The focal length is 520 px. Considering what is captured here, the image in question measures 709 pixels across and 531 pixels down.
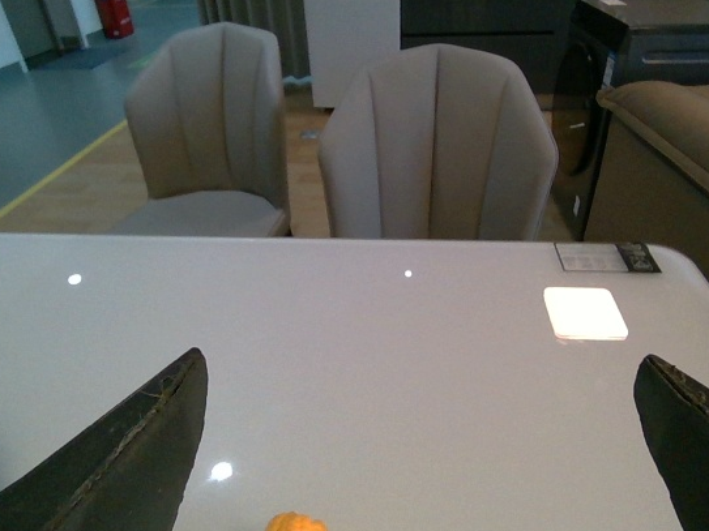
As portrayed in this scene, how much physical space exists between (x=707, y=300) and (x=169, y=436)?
0.770 m

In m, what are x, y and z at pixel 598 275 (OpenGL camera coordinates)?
(0.350, -0.015, -0.728)

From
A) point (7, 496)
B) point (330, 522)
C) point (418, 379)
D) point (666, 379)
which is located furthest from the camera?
point (418, 379)

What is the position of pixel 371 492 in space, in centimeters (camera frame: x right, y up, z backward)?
(1.5, -19.9, -45.9)

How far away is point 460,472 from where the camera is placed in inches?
18.67

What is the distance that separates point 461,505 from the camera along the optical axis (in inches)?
17.60

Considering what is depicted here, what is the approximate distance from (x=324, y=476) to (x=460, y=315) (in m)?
0.283

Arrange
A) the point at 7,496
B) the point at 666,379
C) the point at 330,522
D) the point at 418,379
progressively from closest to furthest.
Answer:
the point at 7,496 → the point at 666,379 → the point at 330,522 → the point at 418,379

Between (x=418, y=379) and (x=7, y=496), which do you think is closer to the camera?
(x=7, y=496)

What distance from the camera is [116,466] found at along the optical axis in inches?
2.85

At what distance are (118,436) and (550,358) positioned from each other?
23.09 inches

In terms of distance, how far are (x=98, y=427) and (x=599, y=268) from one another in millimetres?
777

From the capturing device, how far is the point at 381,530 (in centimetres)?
42.8

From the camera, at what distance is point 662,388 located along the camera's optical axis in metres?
0.089

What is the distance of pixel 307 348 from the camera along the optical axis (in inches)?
24.67

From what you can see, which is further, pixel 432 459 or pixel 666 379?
pixel 432 459

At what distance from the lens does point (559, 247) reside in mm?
815

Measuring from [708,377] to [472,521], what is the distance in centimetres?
33.2

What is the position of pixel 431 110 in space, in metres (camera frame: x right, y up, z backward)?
(0.149, 0.301, -0.994)

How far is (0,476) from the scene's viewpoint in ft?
1.598

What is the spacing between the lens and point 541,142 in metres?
0.896

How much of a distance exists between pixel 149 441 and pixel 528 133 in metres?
0.940

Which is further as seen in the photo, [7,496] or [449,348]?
[449,348]
